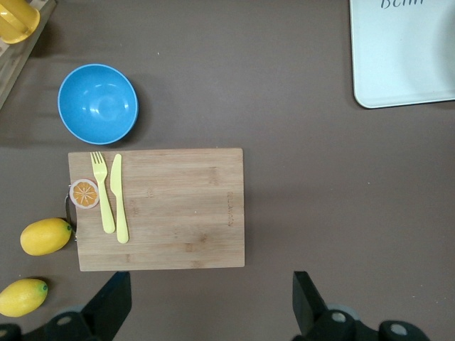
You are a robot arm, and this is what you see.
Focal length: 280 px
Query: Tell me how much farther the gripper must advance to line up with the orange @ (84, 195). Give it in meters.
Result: ~0.358 meters
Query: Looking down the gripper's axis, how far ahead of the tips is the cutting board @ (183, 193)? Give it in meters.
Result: ~0.367 meters
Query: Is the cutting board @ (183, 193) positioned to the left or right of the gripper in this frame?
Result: left
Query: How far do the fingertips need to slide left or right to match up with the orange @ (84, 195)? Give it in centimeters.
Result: left 26.8 centimeters
